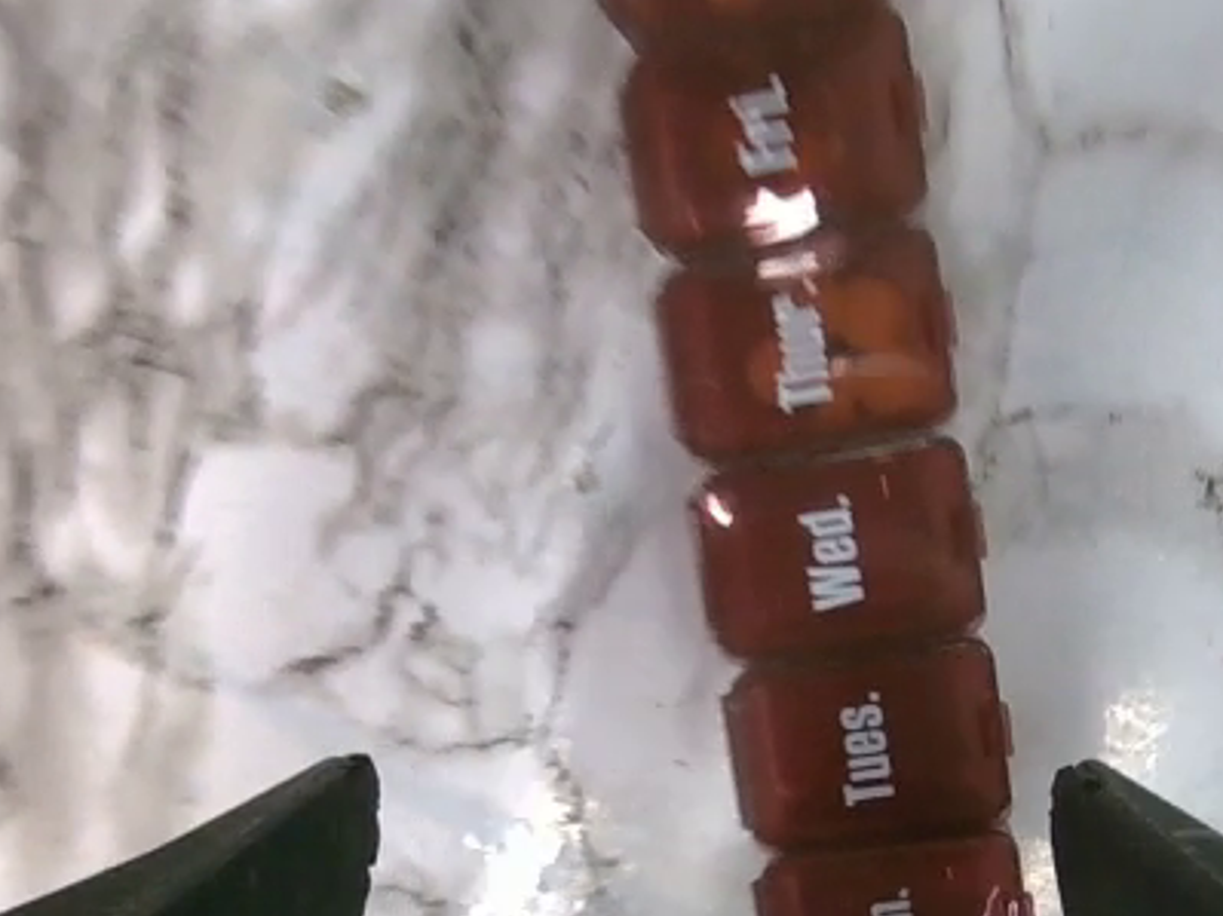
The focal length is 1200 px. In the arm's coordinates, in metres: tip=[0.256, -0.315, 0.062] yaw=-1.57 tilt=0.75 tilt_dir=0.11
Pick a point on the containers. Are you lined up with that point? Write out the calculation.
Containers: pixel (850, 651)
Where the gripper would land, going straight down: (736, 744)
Error right in the picture ≈ 0.016 m
Error up in the picture ≈ 0.013 m
Picture right, in the arm's axes = (cos(yaw), sin(yaw)) = (cos(-1.57), sin(-1.57)) = (0.001, -1.000)
Picture up, in the arm's axes = (-sin(yaw), cos(yaw)) = (1.000, 0.001)
Move = error right × picture right + error up × picture up = 0.016 × (0.001, -1.000) + 0.013 × (1.000, 0.001) = (0.013, -0.016) m
Goal = tip + move = (0.256, -0.315) + (0.013, -0.016) = (0.269, -0.331) m
Length of the move = √(0.013² + (-0.016)²) = 0.021 m
Lined up (within 0.02 m)? 0.021 ≥ 0.02, so no
